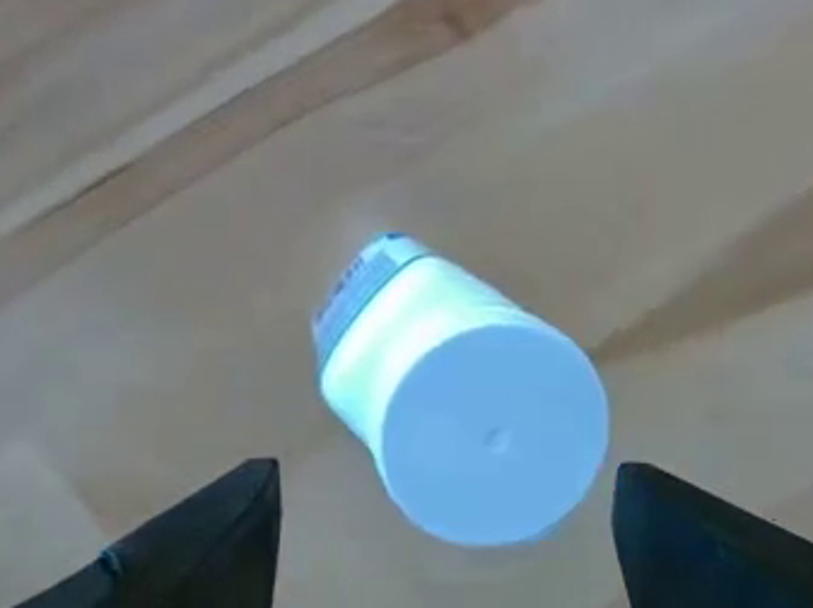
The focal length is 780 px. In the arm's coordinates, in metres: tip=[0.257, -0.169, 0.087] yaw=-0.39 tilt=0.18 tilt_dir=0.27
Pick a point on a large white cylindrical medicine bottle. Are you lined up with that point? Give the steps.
Large white cylindrical medicine bottle: pixel (457, 394)
Where the gripper would land: (438, 453)
Error right in the image ~ 0.003 m
Error up in the image ~ 0.010 m
Image right, in the arm's axes = (cos(yaw), sin(yaw)) = (cos(-0.39), sin(-0.39)) = (0.925, -0.380)
Image up, in the arm's axes = (-sin(yaw), cos(yaw)) = (0.380, 0.925)
Move = error right * image right + error up * image up = 0.003 * (0.925, -0.380) + 0.010 * (0.380, 0.925) = (0.007, 0.008) m
Goal = tip + move = (0.257, -0.169) + (0.007, 0.008) = (0.264, -0.161) m
Length of the move = sqrt(0.007**2 + 0.008**2) = 0.011 m
Lined up (within 0.02 m)? 0.011 < 0.02, so yes
